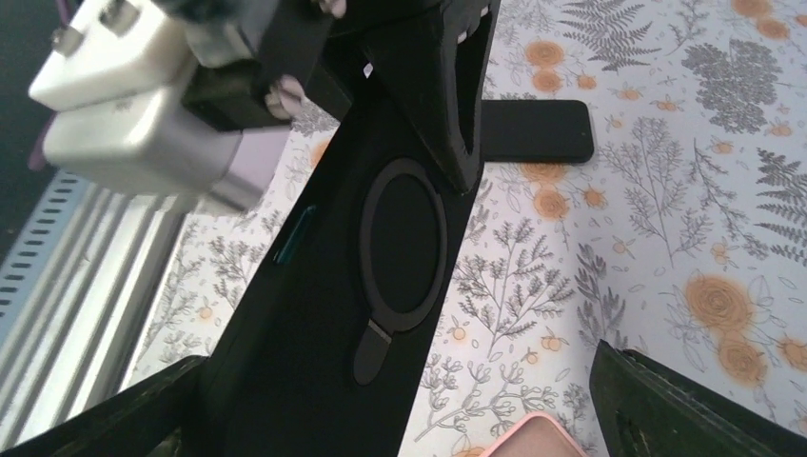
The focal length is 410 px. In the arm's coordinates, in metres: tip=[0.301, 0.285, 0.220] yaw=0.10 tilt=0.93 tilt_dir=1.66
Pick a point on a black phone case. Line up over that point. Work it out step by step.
Black phone case: pixel (312, 371)
Spot straight below the gripper: (414, 397)
Offset right in the picture ≈ -0.024 m
Offset up in the picture ≈ 0.001 m
Picture right, in the arm's axes = (cos(yaw), sin(yaw)) = (cos(0.10), sin(0.10)) = (0.995, 0.100)
Picture up, in the arm's axes = (-sin(yaw), cos(yaw)) = (-0.100, 0.995)
Move = offset right × picture right + offset up × picture up = -0.024 × (0.995, 0.100) + 0.001 × (-0.100, 0.995) = (-0.024, -0.001) m
Goal = tip + move = (0.301, 0.285) + (-0.024, -0.001) = (0.277, 0.284) m
Length of the move = √((-0.024)² + (-0.001)²) = 0.024 m
Lined up before the move (within 0.02 m)? 0.024 ≥ 0.02, so no
